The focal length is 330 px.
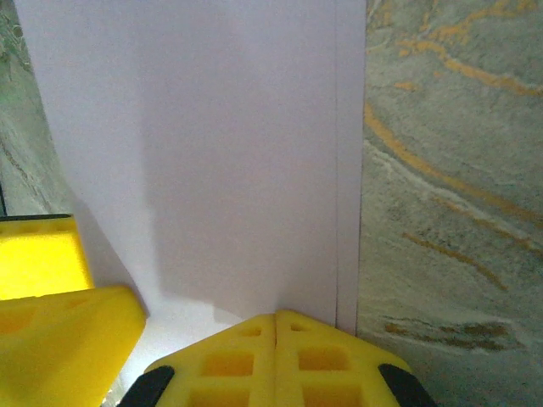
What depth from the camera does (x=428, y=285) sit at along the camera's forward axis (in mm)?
63

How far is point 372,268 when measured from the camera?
0.070 metres

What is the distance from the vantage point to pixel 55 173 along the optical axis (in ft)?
0.617

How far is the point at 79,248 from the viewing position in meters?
0.126

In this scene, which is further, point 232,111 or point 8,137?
point 8,137

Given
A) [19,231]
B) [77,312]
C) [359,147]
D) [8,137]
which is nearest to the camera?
[359,147]

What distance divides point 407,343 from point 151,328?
0.090m

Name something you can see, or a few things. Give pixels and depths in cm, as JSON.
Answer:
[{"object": "paper", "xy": [195, 153], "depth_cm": 8.8}]

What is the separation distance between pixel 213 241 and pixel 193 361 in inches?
1.39

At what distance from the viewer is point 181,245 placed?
10.1 centimetres

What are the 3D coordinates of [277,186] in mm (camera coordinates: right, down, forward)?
(1, -4, 79)

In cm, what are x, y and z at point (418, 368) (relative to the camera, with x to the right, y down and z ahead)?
(3.1, 3.5, 6.9)

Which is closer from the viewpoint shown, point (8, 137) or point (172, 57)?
point (172, 57)

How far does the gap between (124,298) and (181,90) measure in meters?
0.068

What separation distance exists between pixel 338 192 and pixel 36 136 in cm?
19.9

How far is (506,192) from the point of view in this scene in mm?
51

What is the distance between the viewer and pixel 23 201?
0.849ft

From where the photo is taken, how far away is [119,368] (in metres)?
0.098
